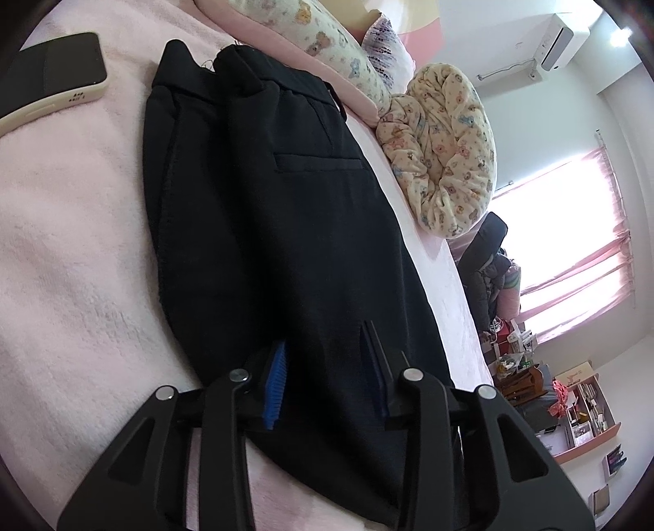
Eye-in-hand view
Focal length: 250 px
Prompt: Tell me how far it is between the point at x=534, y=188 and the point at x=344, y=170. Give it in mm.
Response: 2645

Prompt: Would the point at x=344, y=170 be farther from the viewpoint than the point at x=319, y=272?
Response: yes

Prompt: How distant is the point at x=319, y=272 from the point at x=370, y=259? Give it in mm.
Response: 54

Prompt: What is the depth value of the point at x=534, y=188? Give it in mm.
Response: 1736

